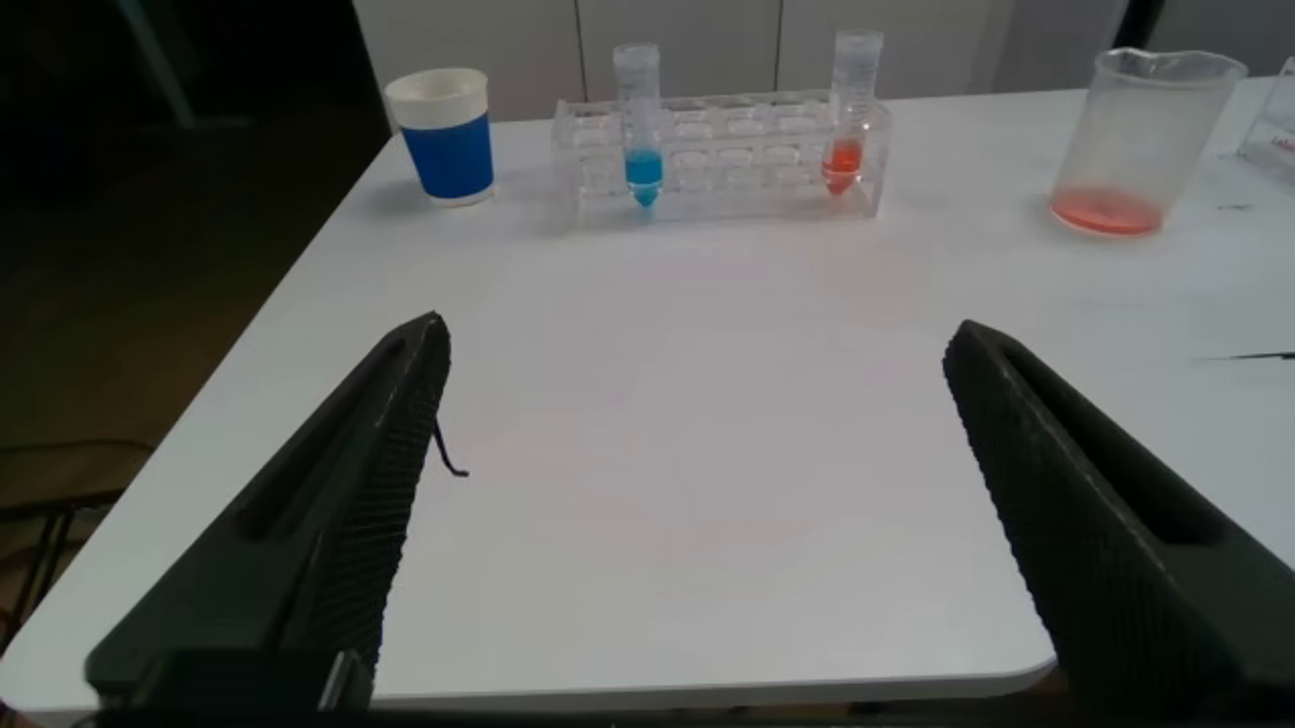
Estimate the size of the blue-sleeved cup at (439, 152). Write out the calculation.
True size: about 10.8 cm
Endpoints: (434, 69), (443, 204)
Apparent size = sqrt((443 - 434)^2 + (204 - 69)^2) = 135 px
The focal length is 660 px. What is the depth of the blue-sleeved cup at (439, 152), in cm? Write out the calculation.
Distance from the camera = focal length * true size / apparent size = 660 * 10.8 / 135 = 52.8 cm
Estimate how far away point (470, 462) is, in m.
0.330
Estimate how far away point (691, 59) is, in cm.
132.7
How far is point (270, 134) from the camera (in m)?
2.816
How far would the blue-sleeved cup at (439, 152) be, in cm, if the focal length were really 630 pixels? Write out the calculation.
Distance from the camera = focal length * true size / apparent size = 630 * 10.8 / 135 = 50.4 cm
